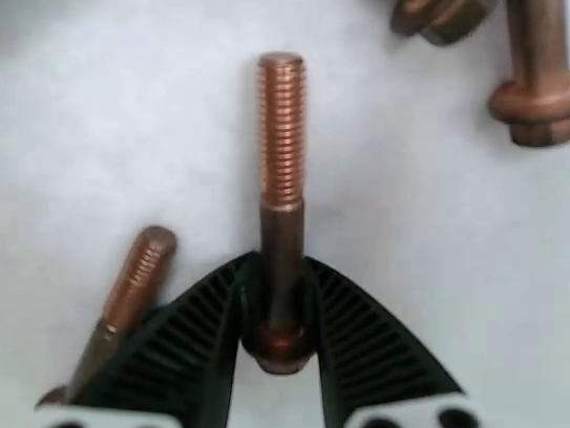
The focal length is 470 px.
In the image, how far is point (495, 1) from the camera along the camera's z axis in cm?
7.6

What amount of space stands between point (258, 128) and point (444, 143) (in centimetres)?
4.4

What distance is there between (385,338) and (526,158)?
5.7 cm

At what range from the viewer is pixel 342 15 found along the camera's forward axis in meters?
0.092

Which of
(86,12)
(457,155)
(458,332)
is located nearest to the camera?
(86,12)

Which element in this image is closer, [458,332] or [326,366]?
[326,366]

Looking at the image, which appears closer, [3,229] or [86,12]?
[86,12]

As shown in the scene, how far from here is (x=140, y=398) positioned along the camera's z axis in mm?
85

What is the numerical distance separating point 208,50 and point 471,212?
0.077 meters

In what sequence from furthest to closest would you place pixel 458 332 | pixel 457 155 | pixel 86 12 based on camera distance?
pixel 458 332 → pixel 457 155 → pixel 86 12

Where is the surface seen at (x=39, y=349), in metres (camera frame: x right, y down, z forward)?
(-0.070, 0.039, 0.139)

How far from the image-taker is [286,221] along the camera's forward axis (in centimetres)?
10.5

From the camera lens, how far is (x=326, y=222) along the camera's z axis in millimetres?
121

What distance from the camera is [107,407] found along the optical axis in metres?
0.083

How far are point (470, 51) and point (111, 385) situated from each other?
0.096m

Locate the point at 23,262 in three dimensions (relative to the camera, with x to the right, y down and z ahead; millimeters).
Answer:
(-65, 12, 121)

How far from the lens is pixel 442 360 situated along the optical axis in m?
0.155

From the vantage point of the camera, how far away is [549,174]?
117mm

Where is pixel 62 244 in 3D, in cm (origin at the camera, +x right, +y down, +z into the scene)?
(-5.4, 0.8, 11.9)

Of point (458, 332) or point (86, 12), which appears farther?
point (458, 332)

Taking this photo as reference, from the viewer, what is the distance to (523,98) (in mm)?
90

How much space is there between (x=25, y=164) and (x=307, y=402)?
0.114 m

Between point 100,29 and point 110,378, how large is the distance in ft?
0.213
